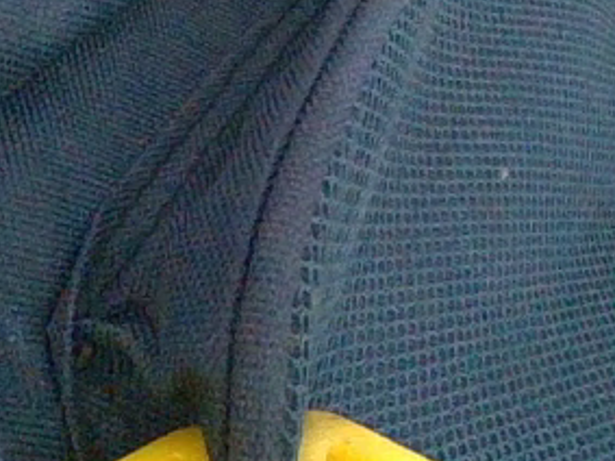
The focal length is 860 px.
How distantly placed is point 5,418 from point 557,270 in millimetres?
88

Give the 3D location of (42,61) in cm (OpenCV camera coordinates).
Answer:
(-3.4, -2.2, 10.8)

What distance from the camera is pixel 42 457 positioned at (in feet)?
0.34

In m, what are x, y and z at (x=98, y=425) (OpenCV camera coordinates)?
(-0.026, 0.024, 0.106)

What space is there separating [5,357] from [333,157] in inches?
1.84

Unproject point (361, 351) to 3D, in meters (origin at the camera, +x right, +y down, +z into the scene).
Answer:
(0.007, 0.015, 0.110)

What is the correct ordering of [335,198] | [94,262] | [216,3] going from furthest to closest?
[216,3] > [94,262] > [335,198]

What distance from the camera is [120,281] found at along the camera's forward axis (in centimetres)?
11.3

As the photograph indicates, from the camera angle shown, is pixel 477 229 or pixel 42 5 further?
pixel 477 229

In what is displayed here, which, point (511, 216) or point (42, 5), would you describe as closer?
point (42, 5)

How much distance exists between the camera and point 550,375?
136 millimetres

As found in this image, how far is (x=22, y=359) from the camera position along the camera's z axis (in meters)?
0.10

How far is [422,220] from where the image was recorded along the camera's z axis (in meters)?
0.12

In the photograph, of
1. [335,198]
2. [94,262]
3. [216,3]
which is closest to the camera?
[335,198]

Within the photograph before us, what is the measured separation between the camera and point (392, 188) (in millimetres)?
116

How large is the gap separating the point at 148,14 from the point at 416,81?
4.1cm

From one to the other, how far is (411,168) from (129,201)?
4.0cm

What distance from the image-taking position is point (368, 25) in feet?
0.35

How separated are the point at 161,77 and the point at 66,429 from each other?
5.2 cm

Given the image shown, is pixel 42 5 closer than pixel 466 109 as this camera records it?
Yes

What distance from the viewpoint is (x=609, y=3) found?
0.550 ft

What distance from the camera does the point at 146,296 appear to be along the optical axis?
10.9cm
